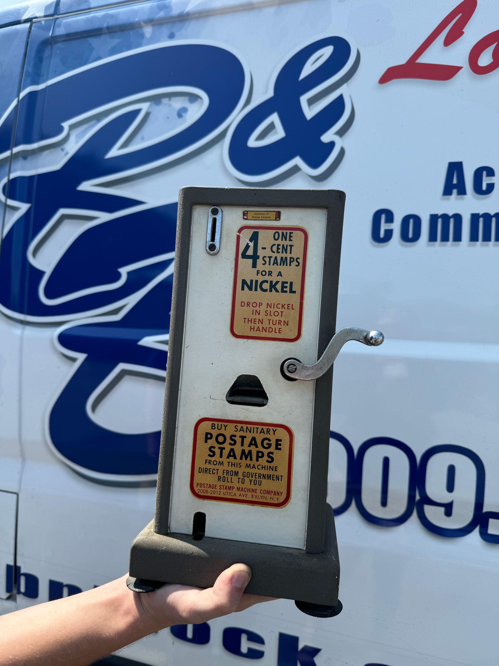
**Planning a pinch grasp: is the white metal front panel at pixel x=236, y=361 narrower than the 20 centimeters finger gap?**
yep

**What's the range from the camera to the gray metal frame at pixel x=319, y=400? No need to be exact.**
The camera sees the gray metal frame at pixel x=319, y=400 at a depth of 63 centimeters.

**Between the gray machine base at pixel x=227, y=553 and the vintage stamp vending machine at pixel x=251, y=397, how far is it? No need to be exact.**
The estimated distance from the gray machine base at pixel x=227, y=553 to the vintage stamp vending machine at pixel x=251, y=397 is 13 centimeters.

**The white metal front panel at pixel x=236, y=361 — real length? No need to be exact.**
The longest measurement of the white metal front panel at pixel x=236, y=361 is around 28 centimeters.

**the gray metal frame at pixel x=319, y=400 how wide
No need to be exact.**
To fit around the gray metal frame at pixel x=319, y=400, the fingers should spread 14 centimeters.

